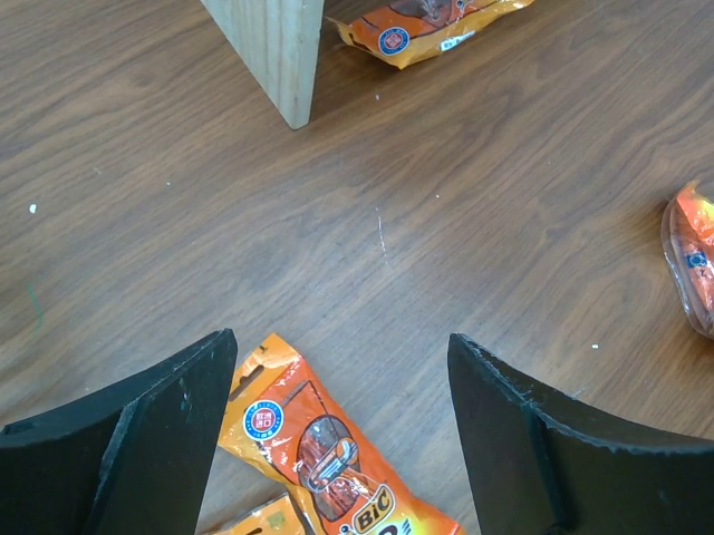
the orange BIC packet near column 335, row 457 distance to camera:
265 mm
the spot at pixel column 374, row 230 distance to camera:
335 mm
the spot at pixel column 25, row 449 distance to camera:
56 mm
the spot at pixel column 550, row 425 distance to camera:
73 mm
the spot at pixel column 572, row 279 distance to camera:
358 mm
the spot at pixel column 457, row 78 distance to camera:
382 mm
